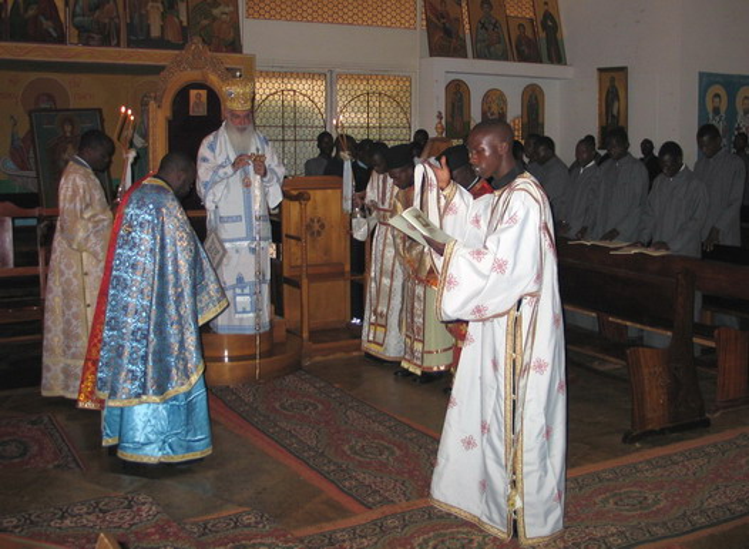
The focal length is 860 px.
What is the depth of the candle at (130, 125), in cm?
531.6
